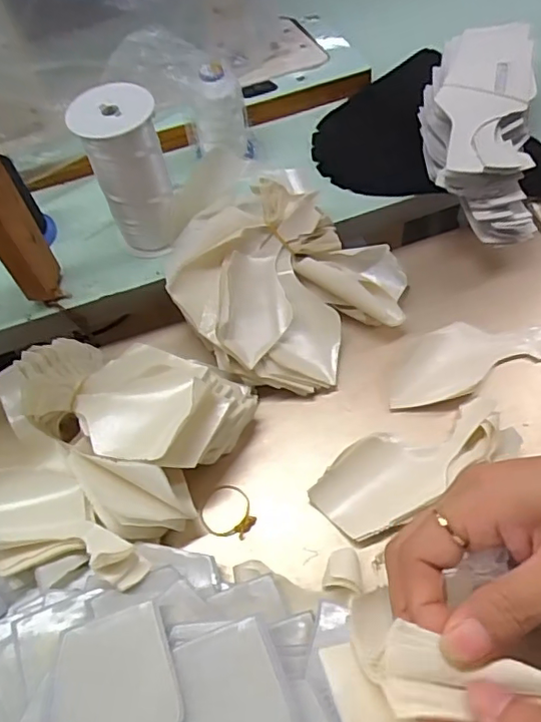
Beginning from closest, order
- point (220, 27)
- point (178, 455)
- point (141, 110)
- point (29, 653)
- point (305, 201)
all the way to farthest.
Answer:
1. point (29, 653)
2. point (178, 455)
3. point (141, 110)
4. point (305, 201)
5. point (220, 27)

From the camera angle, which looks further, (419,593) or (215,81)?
(215,81)

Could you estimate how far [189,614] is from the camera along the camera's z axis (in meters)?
0.415

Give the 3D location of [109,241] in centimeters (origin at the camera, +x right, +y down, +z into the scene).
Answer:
(-18.0, -13.4, 64.2)

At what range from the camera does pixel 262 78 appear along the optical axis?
2.398 feet

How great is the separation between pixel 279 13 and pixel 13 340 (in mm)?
586

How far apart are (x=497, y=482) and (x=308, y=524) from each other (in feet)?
0.972

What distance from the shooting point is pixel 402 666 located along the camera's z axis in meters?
0.207

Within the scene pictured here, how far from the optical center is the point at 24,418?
51.8 centimetres

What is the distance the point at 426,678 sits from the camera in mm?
208

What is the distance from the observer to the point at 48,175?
0.675m

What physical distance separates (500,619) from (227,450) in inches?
13.44

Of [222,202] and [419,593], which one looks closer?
[419,593]

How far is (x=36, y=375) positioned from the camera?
1.701ft

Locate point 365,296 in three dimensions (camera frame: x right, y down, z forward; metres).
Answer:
(0.094, -0.064, 0.567)

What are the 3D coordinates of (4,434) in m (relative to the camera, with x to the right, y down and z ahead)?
(-0.257, 0.071, 0.554)

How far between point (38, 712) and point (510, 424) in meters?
0.439

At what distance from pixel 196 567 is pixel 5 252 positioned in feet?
1.084

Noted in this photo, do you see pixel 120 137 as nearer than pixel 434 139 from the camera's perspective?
Yes

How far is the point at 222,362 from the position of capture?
536mm

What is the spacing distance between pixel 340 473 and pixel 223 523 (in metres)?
0.110

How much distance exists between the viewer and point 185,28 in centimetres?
68.9

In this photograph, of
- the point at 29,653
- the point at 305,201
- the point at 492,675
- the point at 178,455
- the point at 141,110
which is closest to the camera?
the point at 492,675
